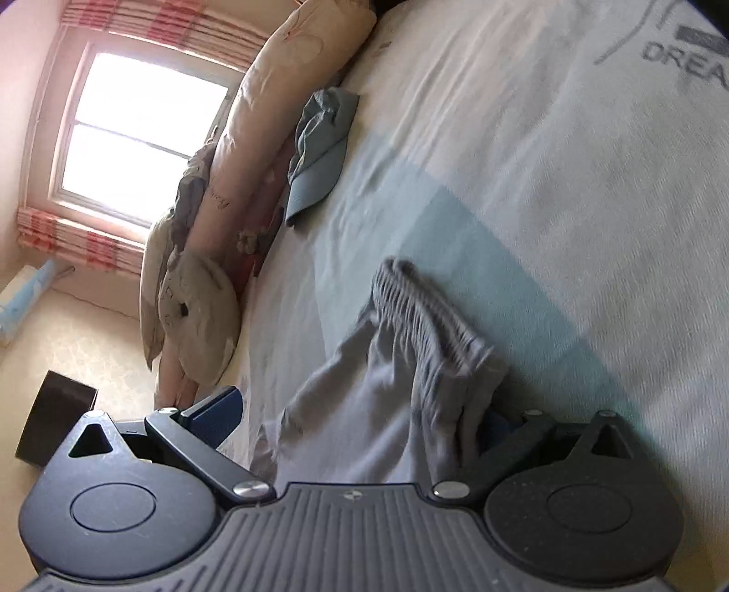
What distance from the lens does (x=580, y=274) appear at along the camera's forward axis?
4.17 inches

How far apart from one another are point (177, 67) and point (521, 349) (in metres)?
2.79

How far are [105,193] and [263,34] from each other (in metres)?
1.87

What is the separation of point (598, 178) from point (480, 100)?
0.424 ft

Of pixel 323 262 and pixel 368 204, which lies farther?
pixel 323 262

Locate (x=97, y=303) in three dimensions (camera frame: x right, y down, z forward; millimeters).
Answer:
(-2330, -80, 2438)

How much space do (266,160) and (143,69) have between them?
7.420ft

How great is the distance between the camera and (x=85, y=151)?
1.95m

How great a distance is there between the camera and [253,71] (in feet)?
2.22

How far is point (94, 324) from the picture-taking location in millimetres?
2297

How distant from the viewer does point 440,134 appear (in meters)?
0.23

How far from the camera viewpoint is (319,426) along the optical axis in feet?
0.85

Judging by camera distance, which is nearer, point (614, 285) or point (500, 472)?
point (500, 472)

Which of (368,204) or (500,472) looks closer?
(500,472)

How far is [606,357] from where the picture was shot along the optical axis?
90mm

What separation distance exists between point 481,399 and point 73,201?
3450 mm

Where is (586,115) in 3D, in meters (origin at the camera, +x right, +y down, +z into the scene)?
(0.110, -0.093, 0.111)

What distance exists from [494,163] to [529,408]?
5.28 inches

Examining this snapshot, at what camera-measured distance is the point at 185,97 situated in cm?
196.1

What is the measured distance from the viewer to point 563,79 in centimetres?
12.5

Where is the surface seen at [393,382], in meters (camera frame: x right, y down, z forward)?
(0.021, 0.038, 0.179)

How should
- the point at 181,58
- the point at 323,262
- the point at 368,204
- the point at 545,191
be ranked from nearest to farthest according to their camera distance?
the point at 545,191 < the point at 368,204 < the point at 323,262 < the point at 181,58

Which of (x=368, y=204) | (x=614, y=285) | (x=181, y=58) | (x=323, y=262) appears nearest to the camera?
(x=614, y=285)
